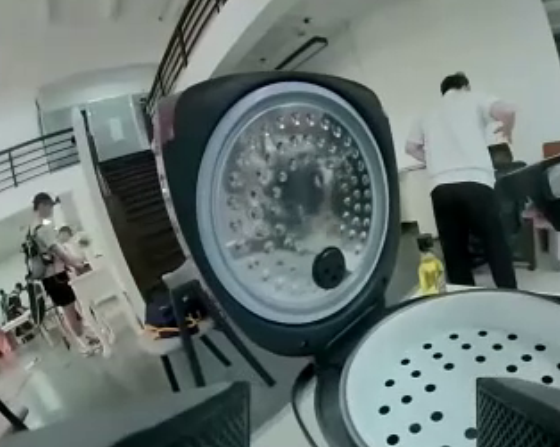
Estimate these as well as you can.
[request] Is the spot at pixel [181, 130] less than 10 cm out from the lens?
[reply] no
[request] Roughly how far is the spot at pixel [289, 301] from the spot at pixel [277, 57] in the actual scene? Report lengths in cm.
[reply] Straight line: 372.4 cm.
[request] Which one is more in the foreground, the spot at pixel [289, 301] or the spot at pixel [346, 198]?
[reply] The spot at pixel [289, 301], it seems.
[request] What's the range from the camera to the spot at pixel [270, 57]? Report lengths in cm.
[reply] Looks like 325.2 cm.
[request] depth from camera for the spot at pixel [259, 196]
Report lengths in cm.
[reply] It's about 24.2 cm away.
